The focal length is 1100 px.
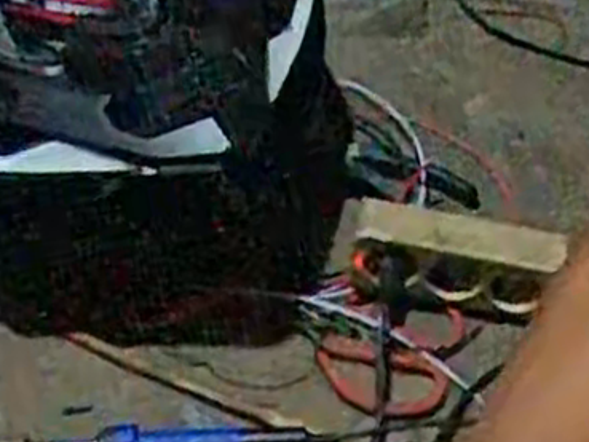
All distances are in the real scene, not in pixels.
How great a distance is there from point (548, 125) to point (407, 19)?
17.0 centimetres

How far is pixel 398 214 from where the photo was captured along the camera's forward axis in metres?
0.77

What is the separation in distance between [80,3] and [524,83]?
0.39m

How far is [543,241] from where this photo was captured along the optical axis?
0.77 metres

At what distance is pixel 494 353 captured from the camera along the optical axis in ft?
2.56

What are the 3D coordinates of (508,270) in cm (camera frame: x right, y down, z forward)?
(15.0, 3.5, 76.7)

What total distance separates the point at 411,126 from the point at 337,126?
75 millimetres

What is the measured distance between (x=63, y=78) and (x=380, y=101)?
27.7 centimetres

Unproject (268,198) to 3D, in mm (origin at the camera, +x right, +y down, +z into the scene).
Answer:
(-19, -17, 850)

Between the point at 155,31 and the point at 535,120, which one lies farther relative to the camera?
the point at 535,120

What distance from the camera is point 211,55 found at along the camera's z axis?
2.616 ft

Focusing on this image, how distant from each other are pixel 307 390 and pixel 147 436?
0.368 feet

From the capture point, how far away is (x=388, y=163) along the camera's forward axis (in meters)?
0.87

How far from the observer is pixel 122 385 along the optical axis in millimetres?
760

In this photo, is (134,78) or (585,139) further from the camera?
(585,139)

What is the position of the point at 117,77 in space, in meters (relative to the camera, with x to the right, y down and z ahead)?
(-0.127, -0.103, 0.792)

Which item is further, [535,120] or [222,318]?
[535,120]

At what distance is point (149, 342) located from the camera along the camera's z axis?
791mm

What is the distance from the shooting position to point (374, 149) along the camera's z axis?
0.87 m

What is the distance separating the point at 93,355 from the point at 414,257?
0.23 m

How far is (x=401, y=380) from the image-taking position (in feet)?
2.48
